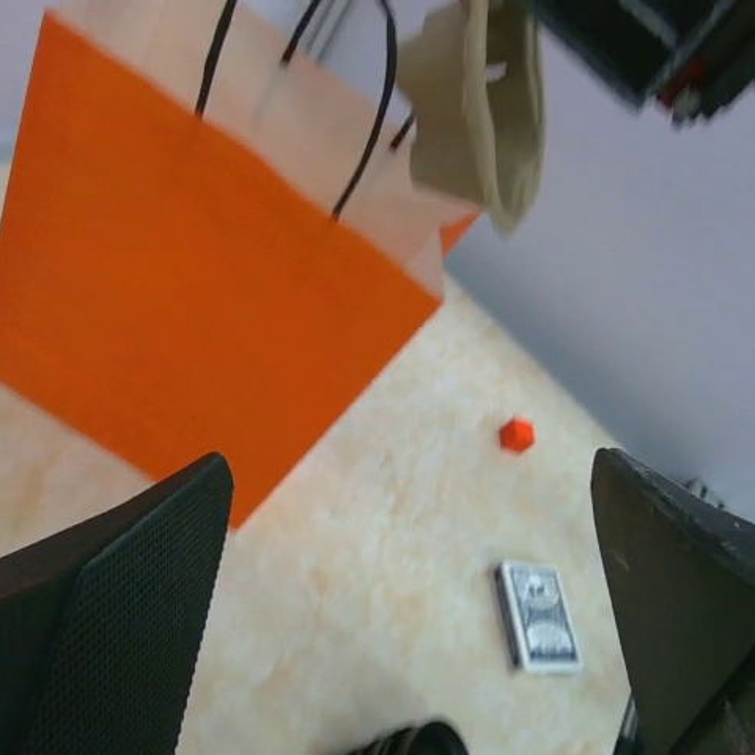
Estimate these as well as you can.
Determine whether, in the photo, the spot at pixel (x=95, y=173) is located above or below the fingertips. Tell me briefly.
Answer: The spot at pixel (x=95, y=173) appears above the fingertips in the photo.
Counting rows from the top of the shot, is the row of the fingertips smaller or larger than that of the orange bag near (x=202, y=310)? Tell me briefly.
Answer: The row number is larger for the fingertips.
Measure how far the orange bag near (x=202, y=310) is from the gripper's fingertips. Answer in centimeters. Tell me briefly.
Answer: 24.8 cm away.
